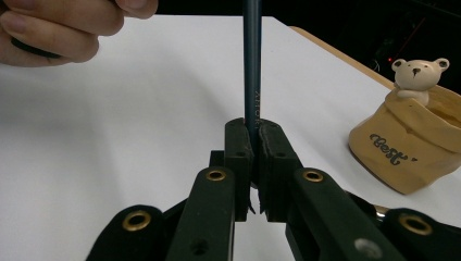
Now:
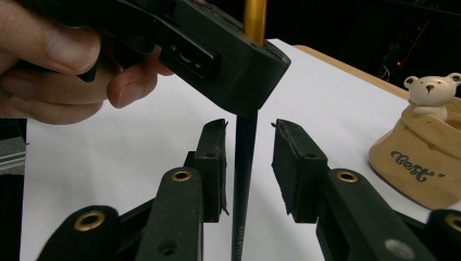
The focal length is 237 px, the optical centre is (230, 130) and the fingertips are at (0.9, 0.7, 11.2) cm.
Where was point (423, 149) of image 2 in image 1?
[401, 133]
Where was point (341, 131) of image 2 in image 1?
[325, 112]
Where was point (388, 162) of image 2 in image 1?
[366, 145]
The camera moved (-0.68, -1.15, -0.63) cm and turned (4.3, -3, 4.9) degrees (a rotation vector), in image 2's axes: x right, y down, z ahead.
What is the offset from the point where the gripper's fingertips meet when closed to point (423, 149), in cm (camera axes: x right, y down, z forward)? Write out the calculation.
Same point in image 1: (401, 133)
Lens distortion: small
Without the rotation = (401, 133) rotated by (-4.3, 3, -4.9) degrees = (421, 135)
Shift in y = 135 - 149 = -14 px
Pixels from centre = 135 - 130 = 5 px
Depth = (focal length × move down - pixels from centre × move ahead) / shift = (237 × (-1.15) - 5 × (-0.63)) / (-14) = (-272.55 - (-3.15)) / (-14) = -269.4 / (-14) = 19.2 cm
Right of the camera ≈ 15.8 cm
Down from the camera ≈ 1.6 cm
From the fingertips = (right, down, depth) - fingertips = (15.8, 1.6, 19.2) - (0.9, 0.7, 11.2) = (14.9, 0.9, 8.0) cm
Would closing now pinch that exact spot? no
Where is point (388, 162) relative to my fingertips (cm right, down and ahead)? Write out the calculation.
Same point in image 1: (366, 145)
Lens distortion: small, but the shift is too small to rely on once the turn is undone
Depth by eye ≈ 21.8 cm
Right of the camera ≈ 14.7 cm
Down from the camera ≈ 3.0 cm
From the fingertips = (right, down, depth) - fingertips = (14.7, 3.0, 21.8) - (0.9, 0.7, 11.2) = (13.8, 2.3, 10.6) cm
Would closing now pinch that exact spot? no
